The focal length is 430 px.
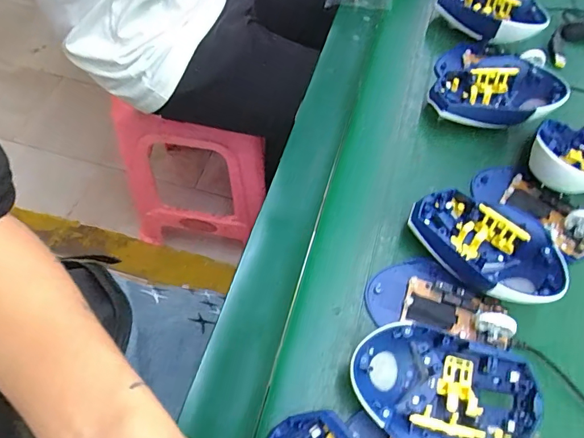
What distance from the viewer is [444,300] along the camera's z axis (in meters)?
0.329

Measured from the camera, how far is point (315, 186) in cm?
39.0

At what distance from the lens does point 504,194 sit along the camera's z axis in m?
0.383

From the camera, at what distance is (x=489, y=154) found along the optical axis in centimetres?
40.3

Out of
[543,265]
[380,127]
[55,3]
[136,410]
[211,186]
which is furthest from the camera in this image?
[211,186]

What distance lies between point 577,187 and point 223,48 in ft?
1.766

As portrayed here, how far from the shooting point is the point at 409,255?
355 millimetres

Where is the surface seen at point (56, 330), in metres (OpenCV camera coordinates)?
(-0.128, 0.061, 0.237)

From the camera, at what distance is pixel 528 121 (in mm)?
398

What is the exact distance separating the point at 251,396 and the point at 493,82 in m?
0.366

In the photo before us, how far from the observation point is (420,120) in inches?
17.27

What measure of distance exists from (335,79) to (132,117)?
0.480 meters

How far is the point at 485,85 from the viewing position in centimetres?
42.9

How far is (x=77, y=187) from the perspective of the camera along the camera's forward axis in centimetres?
117.9

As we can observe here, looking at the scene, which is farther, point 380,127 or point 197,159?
point 197,159

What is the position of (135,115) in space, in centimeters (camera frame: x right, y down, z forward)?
(-28.5, -18.8, 79.1)

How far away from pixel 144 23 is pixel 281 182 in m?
0.390

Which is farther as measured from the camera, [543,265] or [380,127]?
[380,127]

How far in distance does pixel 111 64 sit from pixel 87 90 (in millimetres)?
785

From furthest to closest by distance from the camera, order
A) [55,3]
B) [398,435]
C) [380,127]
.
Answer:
[55,3] → [380,127] → [398,435]

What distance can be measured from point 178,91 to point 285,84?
172 millimetres

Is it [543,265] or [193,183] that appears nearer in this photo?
[543,265]

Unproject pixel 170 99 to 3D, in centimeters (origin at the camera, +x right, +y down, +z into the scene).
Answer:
(-19.9, -19.6, 71.2)
